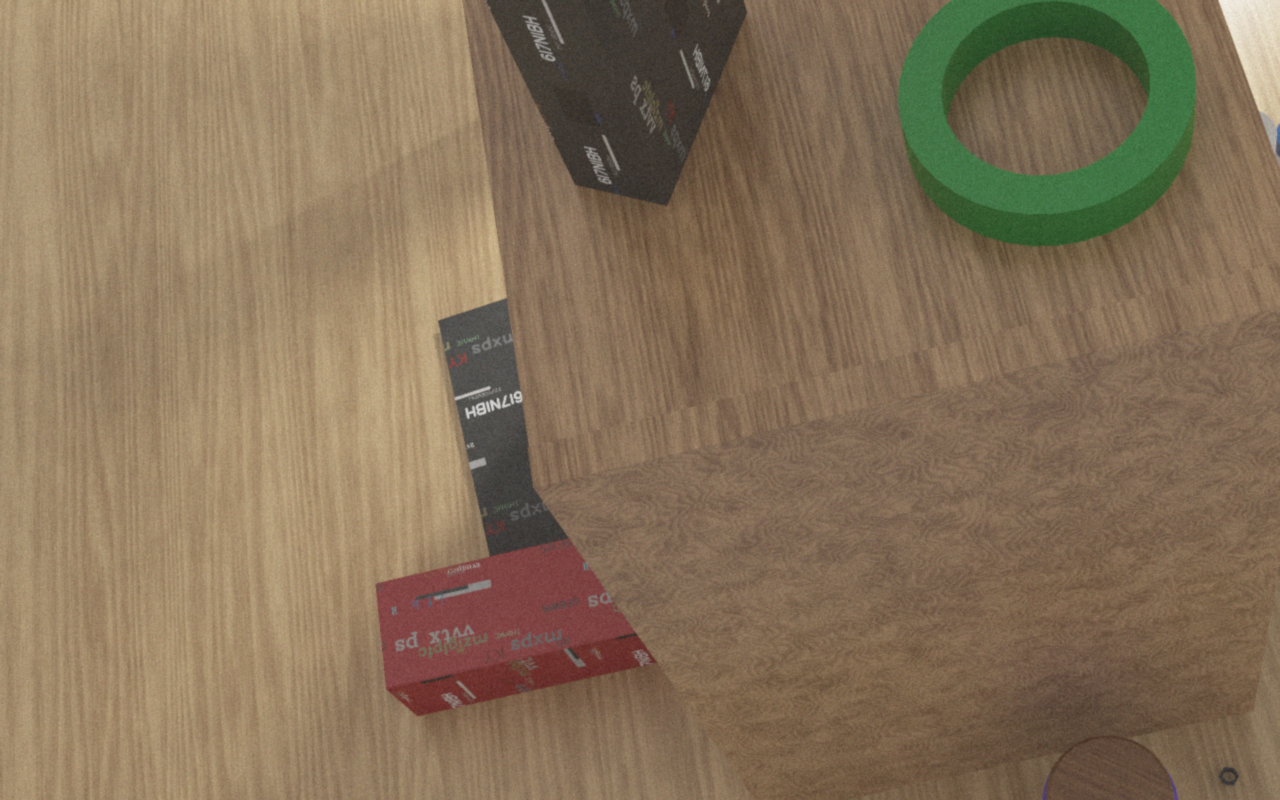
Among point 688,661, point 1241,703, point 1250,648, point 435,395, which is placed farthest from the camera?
point 435,395

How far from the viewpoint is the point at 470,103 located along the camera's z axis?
149.2 centimetres

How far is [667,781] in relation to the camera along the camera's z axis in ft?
4.084

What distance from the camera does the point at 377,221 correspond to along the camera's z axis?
146.6 centimetres

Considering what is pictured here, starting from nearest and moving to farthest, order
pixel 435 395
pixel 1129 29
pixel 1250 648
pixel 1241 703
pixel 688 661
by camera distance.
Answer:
pixel 1129 29 → pixel 688 661 → pixel 1250 648 → pixel 1241 703 → pixel 435 395

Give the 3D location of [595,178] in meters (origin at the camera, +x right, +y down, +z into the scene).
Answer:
(-0.017, -0.087, 0.792)

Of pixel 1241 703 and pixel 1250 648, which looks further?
pixel 1241 703

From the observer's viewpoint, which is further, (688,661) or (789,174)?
(688,661)

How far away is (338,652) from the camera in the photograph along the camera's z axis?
4.364 ft

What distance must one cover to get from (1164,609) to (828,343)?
0.331 meters

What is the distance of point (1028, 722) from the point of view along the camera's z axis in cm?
113.2

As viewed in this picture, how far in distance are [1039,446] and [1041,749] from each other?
441 mm

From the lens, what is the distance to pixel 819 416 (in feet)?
2.427

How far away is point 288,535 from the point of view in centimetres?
137.5

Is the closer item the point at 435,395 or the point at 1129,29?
the point at 1129,29

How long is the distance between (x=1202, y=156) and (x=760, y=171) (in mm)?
166

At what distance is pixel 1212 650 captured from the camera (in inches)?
42.03

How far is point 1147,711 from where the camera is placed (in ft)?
3.775

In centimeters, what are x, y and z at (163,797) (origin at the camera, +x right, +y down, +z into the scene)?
(-31.0, 25.8, 131.5)

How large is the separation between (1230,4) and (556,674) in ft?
2.121

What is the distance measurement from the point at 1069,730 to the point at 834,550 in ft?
1.203

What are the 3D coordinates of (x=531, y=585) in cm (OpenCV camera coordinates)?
(-6.7, 11.5, 125.1)

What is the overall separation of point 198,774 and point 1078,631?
60.7 cm
